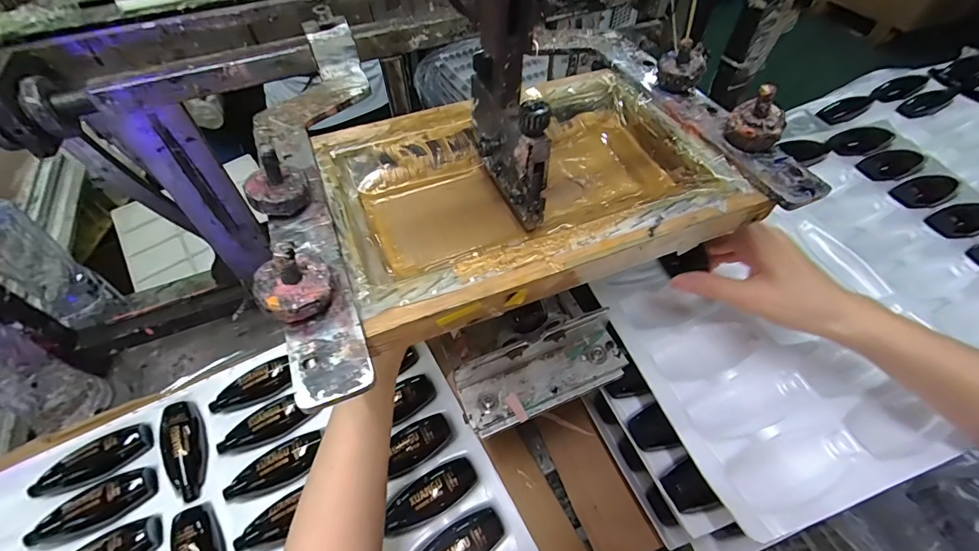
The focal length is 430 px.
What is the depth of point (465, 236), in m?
0.256
